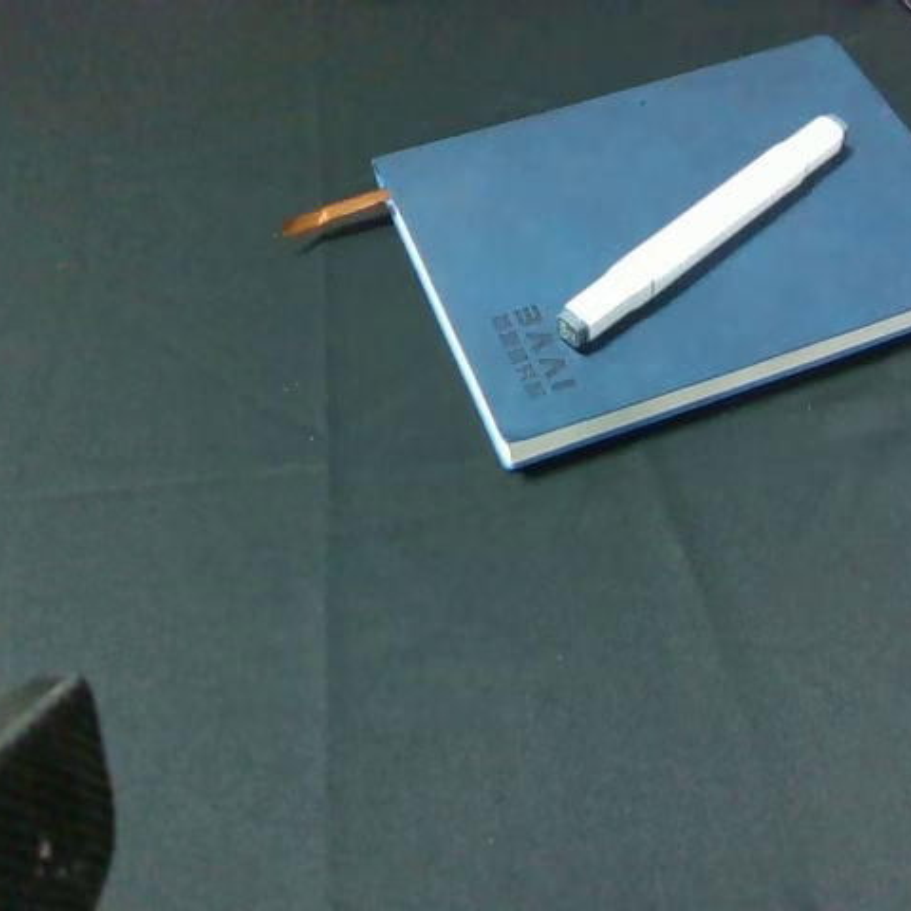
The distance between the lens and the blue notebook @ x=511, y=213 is 445 millimetres.
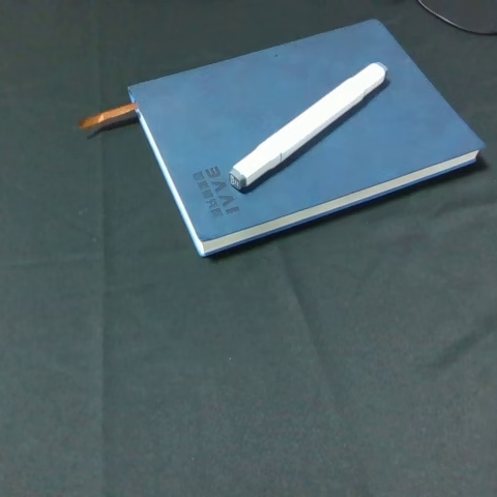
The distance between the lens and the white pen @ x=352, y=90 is 441 millimetres.
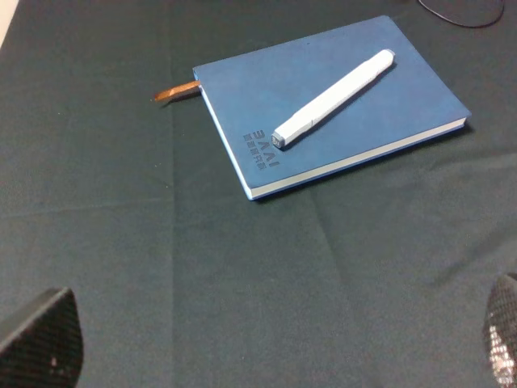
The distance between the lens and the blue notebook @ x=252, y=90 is 445 millimetres.
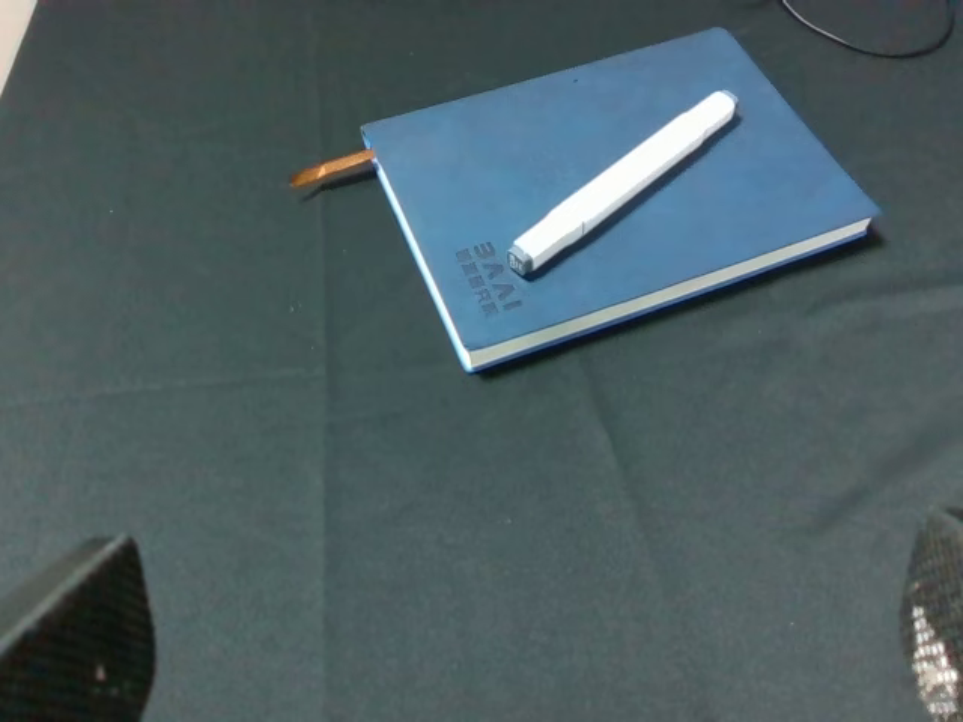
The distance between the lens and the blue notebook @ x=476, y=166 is 445 millimetres.
